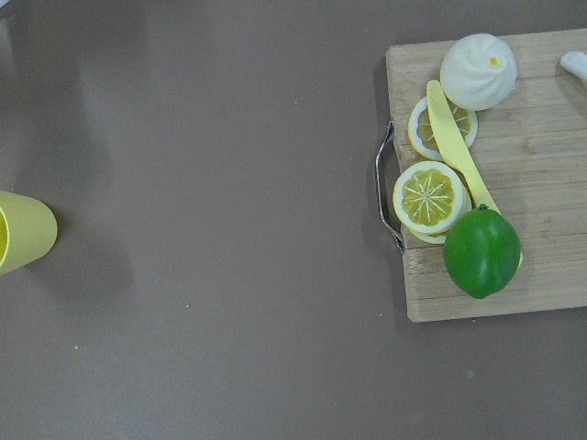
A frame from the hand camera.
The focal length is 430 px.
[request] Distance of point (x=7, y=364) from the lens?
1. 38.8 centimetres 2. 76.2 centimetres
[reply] 1.
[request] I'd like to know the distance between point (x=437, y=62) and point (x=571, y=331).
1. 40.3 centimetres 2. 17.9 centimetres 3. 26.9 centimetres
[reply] 3.
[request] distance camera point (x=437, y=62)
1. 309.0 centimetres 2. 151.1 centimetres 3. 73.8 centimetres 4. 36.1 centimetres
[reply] 4.
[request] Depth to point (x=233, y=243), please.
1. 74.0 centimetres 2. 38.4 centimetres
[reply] 2.
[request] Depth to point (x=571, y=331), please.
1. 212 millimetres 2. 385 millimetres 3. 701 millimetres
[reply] 2.
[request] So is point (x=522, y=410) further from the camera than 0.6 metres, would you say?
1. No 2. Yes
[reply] 1.
